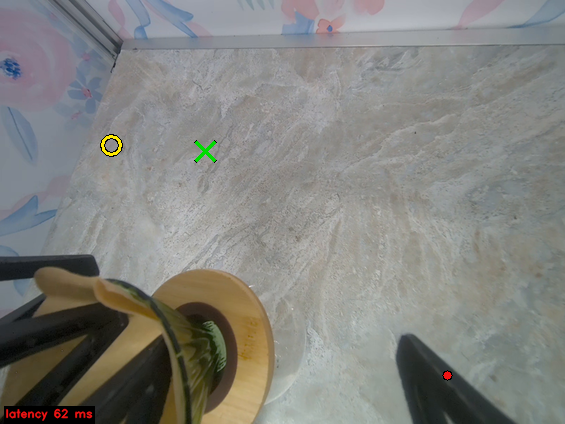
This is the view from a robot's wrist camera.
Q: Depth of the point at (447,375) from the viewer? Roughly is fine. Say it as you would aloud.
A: sixty-eight millimetres
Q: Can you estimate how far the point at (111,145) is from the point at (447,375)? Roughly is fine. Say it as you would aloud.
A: four hundred eighty-one millimetres
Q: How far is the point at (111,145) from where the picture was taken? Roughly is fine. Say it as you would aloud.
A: three hundred ninety millimetres
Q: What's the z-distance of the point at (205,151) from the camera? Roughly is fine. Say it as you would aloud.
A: three hundred thirty-eight millimetres
